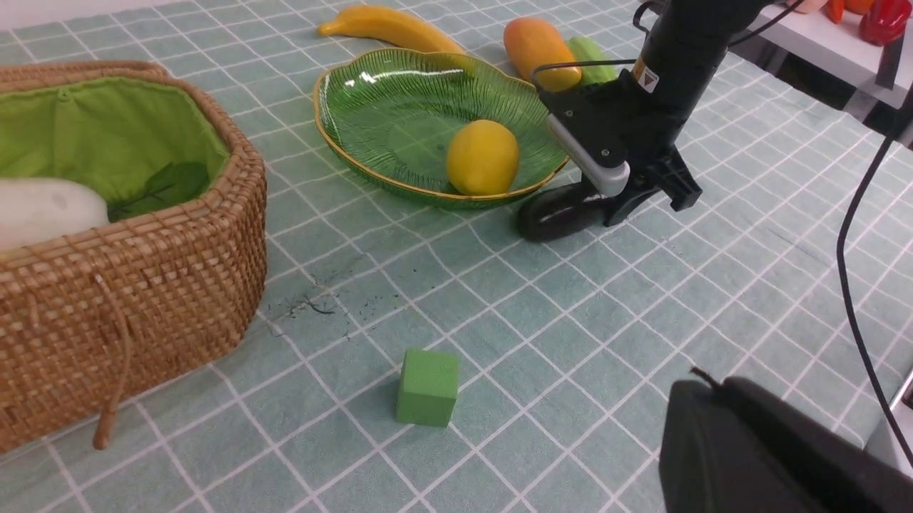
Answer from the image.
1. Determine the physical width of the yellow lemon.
64 millimetres
